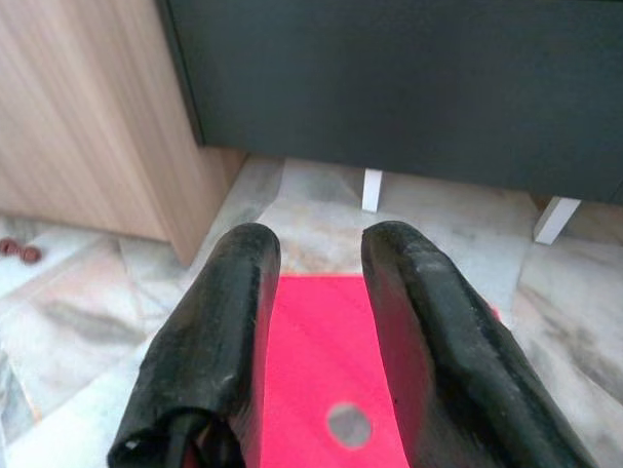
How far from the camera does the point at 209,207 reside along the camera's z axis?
38.73 inches

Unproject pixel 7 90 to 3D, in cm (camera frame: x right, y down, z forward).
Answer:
(-47.8, -22.5, 63.2)

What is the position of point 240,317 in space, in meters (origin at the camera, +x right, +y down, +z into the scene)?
(-0.011, 0.013, 0.063)

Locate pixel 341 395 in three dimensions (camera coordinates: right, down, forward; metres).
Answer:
(0.022, 0.121, 0.311)

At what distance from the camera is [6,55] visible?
1.892 ft

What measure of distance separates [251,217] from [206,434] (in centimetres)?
98.6

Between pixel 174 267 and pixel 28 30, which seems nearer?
pixel 28 30

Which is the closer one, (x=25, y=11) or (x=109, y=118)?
(x=25, y=11)

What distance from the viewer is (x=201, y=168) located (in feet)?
2.972

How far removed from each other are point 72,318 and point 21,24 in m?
0.580

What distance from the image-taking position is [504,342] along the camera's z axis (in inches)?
2.50

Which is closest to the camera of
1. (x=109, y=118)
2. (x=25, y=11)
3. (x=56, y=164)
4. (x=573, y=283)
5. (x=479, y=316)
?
(x=479, y=316)

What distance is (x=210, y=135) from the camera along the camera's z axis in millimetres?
837

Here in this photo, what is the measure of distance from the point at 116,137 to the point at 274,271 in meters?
0.665

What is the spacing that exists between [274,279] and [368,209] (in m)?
0.959

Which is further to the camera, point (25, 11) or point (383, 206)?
point (383, 206)

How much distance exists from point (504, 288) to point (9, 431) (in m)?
0.992

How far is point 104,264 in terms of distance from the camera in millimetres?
953

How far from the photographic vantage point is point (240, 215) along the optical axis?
41.06 inches

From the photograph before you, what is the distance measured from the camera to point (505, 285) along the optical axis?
2.949 ft

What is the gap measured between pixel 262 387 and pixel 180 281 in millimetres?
900

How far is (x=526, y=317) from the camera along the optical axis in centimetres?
85.2

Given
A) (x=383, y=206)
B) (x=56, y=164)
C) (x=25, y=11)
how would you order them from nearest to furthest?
(x=25, y=11), (x=56, y=164), (x=383, y=206)
